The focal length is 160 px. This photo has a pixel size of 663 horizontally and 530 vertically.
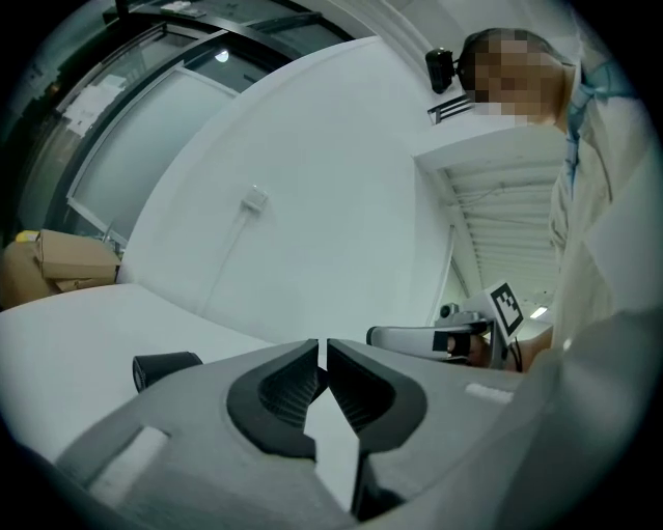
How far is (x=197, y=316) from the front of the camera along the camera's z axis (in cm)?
45.2

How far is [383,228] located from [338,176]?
1.442 ft

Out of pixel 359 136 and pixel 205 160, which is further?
pixel 359 136

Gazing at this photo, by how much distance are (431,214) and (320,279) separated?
1379 mm

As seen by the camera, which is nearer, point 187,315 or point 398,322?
point 187,315

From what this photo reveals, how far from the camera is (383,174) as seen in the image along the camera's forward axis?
0.971 meters

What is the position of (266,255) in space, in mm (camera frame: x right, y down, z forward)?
(-273, -39, 624)

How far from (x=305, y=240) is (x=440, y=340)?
0.661 metres

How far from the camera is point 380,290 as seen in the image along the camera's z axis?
1.022m

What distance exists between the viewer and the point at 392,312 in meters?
1.138

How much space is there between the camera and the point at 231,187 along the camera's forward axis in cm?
52.5

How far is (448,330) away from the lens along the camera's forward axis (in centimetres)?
11.8

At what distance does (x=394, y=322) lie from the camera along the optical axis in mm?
1164

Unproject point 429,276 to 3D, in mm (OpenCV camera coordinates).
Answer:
(995, 117, 1456)

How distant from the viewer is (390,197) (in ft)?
3.352

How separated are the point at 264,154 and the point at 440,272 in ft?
6.556

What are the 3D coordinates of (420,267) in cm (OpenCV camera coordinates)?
(82.0, 2.0, 133.4)

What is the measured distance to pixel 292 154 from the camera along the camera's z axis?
2.088 ft

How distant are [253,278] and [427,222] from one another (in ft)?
5.082

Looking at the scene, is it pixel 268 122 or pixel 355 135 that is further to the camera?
pixel 355 135

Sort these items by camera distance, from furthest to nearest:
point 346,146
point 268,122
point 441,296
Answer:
point 441,296 → point 346,146 → point 268,122

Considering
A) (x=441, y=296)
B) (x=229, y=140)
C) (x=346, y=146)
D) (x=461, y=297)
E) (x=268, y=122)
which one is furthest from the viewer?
(x=461, y=297)
